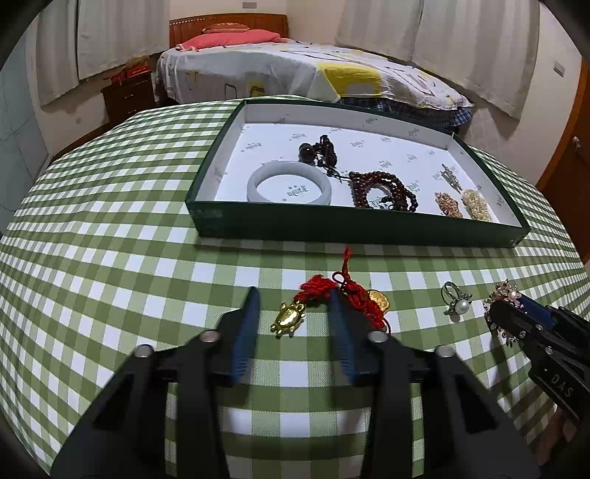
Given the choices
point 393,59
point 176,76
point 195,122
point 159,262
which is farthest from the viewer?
point 393,59

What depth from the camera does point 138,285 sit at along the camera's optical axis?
121 millimetres

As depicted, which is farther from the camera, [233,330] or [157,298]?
[157,298]

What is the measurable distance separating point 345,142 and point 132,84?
1.946m

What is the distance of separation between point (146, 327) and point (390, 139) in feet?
1.103

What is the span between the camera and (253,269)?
13.8cm

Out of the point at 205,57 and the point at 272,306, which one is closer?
the point at 272,306

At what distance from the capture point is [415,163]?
0.795ft

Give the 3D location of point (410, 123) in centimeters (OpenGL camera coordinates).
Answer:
(16.7, 16.5, -26.8)

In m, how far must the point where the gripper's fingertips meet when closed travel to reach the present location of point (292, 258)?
0.026

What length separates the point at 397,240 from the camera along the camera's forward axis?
0.153m

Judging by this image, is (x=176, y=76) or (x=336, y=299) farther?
(x=176, y=76)

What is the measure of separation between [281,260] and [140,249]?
0.343 feet

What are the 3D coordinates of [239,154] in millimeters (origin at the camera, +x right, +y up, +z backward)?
(-57, 86, -218)

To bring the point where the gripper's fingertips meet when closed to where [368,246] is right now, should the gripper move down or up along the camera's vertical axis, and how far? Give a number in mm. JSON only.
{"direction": "up", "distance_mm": 29}

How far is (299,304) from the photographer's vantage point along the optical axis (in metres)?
0.121

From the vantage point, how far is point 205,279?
130mm

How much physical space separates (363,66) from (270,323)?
0.610m

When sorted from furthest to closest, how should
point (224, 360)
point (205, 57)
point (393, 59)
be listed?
point (393, 59) → point (205, 57) → point (224, 360)

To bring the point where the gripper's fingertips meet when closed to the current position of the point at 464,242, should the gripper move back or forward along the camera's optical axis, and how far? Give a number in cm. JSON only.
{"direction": "forward", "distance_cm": 2.6}

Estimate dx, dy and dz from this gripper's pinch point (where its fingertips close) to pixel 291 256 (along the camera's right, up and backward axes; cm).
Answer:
(-0.2, 2.3, -1.5)

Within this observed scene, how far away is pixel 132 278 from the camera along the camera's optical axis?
0.123m

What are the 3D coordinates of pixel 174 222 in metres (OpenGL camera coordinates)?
(-0.092, 0.012, -0.156)

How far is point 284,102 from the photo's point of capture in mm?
255

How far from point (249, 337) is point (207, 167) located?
0.125m

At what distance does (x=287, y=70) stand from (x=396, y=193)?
44.1 centimetres

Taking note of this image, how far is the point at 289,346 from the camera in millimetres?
109
